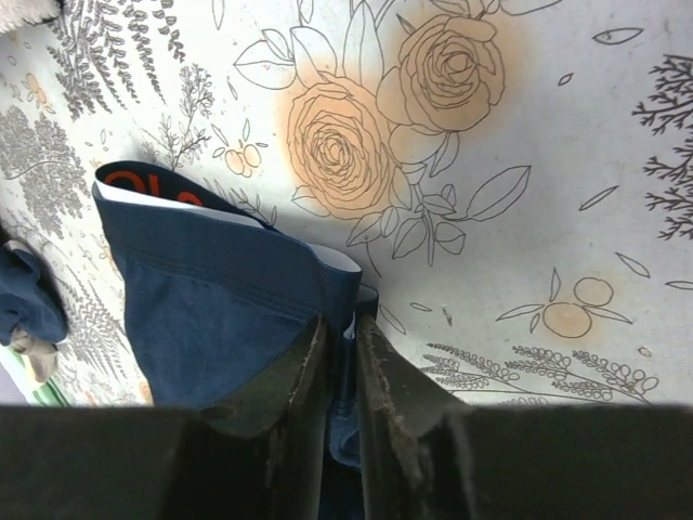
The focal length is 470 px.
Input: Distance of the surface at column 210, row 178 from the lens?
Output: The camera is 0.182 metres from the surface at column 210, row 178.
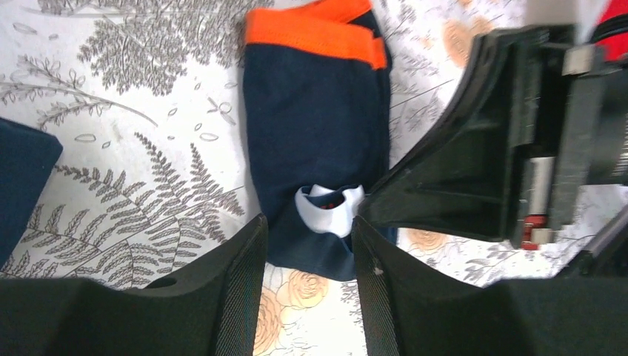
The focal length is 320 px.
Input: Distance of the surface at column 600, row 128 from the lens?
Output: The camera is 0.133 metres from the surface at column 600, row 128.
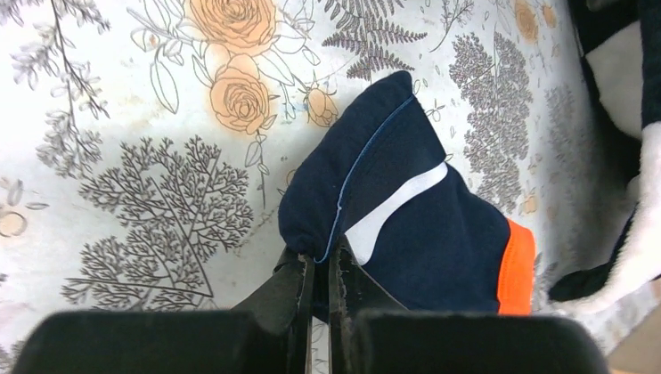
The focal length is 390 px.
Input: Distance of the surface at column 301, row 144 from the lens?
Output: The camera is 0.175 metres from the surface at column 301, row 144.
